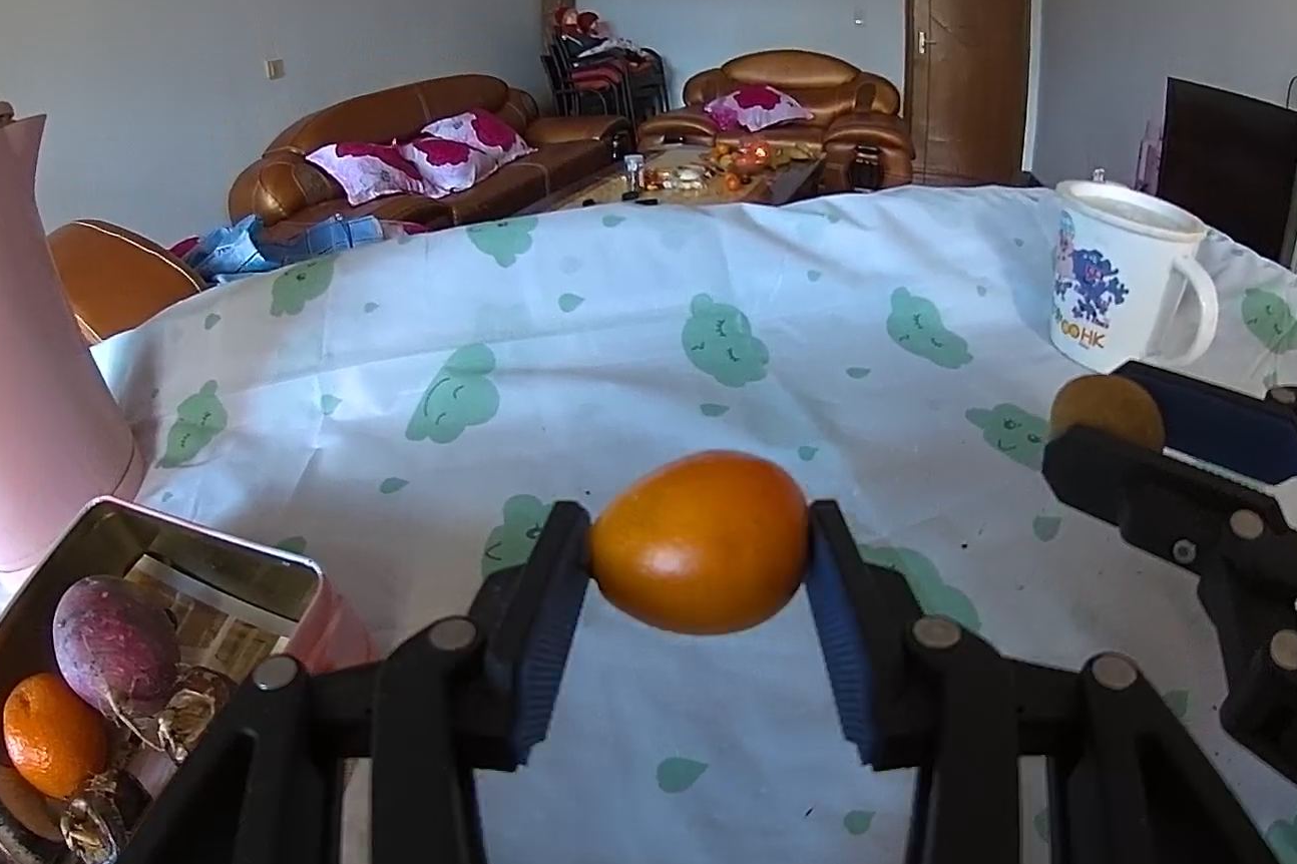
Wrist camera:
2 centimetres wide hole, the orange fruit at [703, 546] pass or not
no

